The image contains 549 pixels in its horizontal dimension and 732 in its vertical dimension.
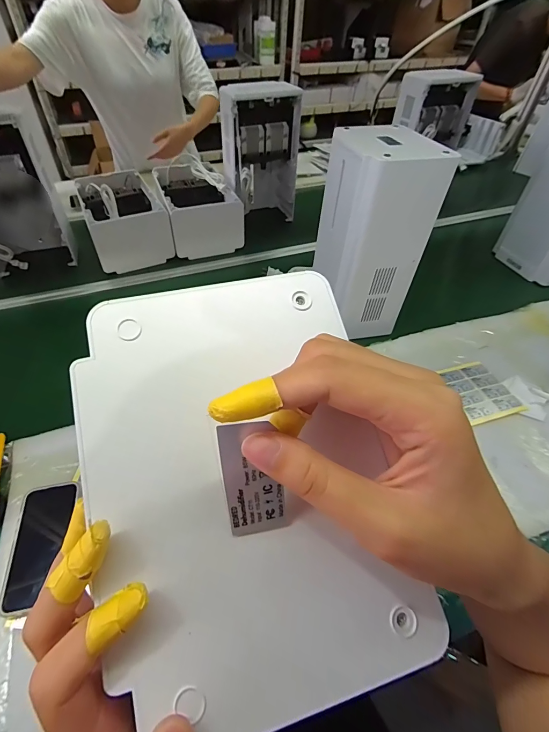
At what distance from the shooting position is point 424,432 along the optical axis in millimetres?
122

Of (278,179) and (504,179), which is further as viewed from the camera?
(504,179)

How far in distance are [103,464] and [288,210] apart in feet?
3.704

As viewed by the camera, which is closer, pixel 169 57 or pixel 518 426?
pixel 518 426

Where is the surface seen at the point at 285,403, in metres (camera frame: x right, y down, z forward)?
(0.003, 0.013, 0.122)

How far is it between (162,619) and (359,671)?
0.086m

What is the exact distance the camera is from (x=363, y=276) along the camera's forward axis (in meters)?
0.649

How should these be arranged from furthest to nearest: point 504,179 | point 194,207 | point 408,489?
point 504,179 → point 194,207 → point 408,489

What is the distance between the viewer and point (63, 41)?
3.071ft

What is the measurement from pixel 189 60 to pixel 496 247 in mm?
1126

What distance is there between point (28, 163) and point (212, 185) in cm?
46.0

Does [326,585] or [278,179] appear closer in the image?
[326,585]

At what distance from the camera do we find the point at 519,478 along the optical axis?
0.564 metres

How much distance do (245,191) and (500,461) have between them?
0.887m

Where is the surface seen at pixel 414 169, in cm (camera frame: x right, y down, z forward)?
(20.1, -28.7, 51.3)

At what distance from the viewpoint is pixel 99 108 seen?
115.5 cm

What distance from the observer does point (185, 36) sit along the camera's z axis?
1051 mm

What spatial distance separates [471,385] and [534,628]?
47.4cm

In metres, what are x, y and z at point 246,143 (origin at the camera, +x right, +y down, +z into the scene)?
(-0.080, -0.615, 0.931)

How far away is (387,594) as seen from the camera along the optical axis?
163mm

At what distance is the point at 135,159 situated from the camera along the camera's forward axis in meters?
1.347

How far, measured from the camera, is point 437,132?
1.142 m

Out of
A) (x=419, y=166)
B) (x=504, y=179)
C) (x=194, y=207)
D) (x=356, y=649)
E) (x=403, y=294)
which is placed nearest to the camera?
(x=356, y=649)
